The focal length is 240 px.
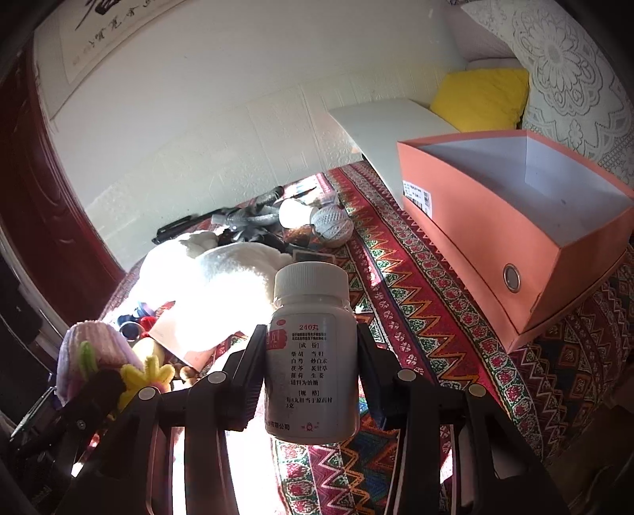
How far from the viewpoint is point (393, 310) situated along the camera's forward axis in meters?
0.271

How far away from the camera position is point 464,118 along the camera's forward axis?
0.492 meters

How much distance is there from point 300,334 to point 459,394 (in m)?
0.062

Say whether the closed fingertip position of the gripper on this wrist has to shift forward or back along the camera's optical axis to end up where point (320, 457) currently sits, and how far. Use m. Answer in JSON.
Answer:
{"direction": "forward", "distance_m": 0.038}

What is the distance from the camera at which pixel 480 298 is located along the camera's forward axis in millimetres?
226

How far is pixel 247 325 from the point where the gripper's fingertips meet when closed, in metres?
0.135

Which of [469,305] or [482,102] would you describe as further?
[482,102]

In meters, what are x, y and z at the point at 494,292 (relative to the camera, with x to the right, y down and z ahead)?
(0.187, 0.025, 0.198)

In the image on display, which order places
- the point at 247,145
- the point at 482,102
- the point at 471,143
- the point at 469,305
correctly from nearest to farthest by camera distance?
the point at 469,305 → the point at 471,143 → the point at 482,102 → the point at 247,145

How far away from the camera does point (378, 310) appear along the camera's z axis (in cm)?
27.9

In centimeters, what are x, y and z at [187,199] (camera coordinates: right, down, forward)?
(-46.5, -25.8, 80.1)

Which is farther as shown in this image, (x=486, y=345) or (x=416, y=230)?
(x=416, y=230)

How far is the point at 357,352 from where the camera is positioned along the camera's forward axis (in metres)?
0.096

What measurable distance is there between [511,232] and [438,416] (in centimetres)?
17.8

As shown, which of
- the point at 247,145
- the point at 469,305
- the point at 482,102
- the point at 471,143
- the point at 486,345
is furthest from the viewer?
the point at 247,145

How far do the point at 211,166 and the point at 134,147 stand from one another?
1.086 feet

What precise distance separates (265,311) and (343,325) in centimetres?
16.8

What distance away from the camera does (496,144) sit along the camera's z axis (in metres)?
0.316

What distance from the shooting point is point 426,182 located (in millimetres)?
295

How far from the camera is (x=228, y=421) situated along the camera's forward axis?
0.195 ft

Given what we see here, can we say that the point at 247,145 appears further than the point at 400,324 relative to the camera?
Yes

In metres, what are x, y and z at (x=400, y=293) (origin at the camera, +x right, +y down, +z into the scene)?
(0.109, 0.030, 0.287)

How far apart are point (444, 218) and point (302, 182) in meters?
0.519

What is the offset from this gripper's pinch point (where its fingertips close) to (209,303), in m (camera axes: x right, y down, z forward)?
(-0.111, 0.001, 0.115)

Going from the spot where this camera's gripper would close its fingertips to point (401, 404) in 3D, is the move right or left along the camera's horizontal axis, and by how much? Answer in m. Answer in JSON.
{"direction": "right", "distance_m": 0.027}

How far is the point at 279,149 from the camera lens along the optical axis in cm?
75.0

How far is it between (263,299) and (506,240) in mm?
244
